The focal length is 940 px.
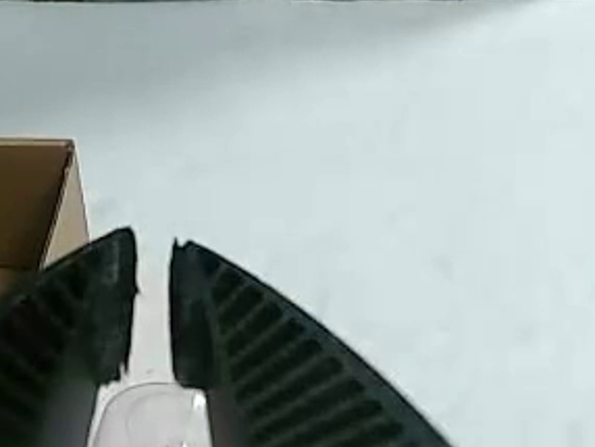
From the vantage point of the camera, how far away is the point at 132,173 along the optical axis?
370 mm

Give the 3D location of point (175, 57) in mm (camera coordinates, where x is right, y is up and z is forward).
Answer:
(-58, 80, 444)

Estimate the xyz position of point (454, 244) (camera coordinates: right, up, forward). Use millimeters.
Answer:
(56, -7, 344)

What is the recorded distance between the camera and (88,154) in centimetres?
37.8

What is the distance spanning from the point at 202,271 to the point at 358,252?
20.7 centimetres

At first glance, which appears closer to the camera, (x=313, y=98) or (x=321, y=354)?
(x=321, y=354)

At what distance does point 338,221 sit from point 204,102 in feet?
0.327

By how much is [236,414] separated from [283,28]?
1.259ft

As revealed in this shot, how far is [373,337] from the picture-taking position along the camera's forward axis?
30.5cm

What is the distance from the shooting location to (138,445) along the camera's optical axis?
266 millimetres

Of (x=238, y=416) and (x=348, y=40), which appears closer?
(x=238, y=416)

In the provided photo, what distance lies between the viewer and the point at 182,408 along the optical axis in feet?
0.907

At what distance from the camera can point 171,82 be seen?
1.398 feet

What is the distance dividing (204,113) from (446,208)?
0.376ft

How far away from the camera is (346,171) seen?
37.7 cm

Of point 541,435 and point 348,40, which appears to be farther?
point 348,40

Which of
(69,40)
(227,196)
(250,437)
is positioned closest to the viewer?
(250,437)

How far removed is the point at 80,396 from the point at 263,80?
326 millimetres

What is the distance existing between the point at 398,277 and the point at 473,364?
1.69 inches

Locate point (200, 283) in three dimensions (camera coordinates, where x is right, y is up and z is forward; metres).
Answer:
(-0.013, -0.008, 0.130)

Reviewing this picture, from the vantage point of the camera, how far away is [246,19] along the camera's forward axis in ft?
1.566

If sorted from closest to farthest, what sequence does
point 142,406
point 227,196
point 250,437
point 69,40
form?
1. point 250,437
2. point 142,406
3. point 227,196
4. point 69,40

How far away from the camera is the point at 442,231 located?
1.146ft
